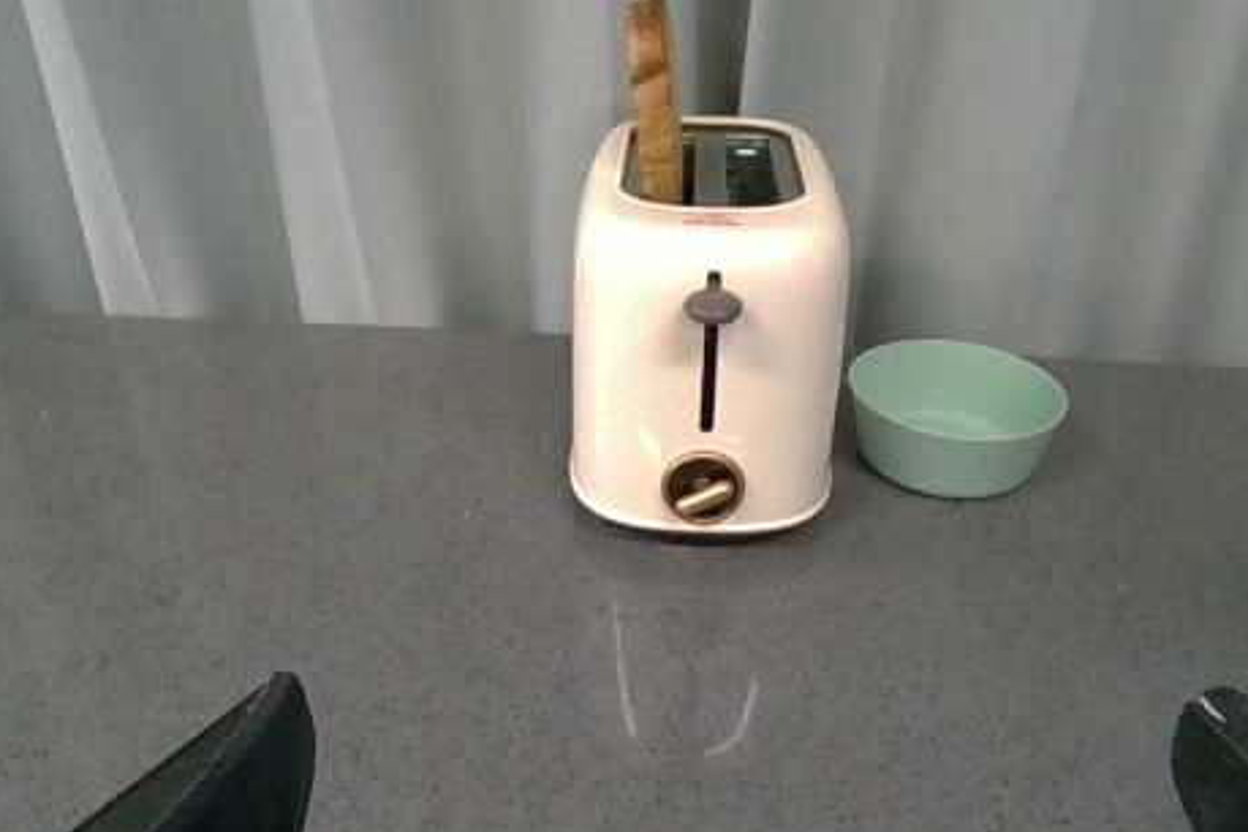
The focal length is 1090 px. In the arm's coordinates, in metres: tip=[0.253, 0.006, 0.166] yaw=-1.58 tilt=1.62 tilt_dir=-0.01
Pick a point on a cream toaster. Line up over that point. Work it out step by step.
Cream toaster: at (708, 300)
Going straight down, the gripper lands: below the picture
Error right in the picture: about 0.024 m
Error up in the picture: about 0.369 m
Picture right, in the arm's axes = (cos(yaw), sin(yaw)) = (cos(-1.58), sin(-1.58)) = (-0.009, -1.000)
Picture up, in the arm's axes = (-sin(yaw), cos(yaw)) = (1.000, -0.009)
Move = error right * picture right + error up * picture up = 0.024 * (-0.009, -1.000) + 0.369 * (1.000, -0.009) = (0.369, -0.027) m
New position = tip + move = (0.253, 0.006) + (0.369, -0.027) = (0.622, -0.021) m
Length of the move = sqrt(0.369^2 + (-0.027)^2) = 0.370 m
Lined up already (within 0.02 m)? 0.370 >= 0.02, so no
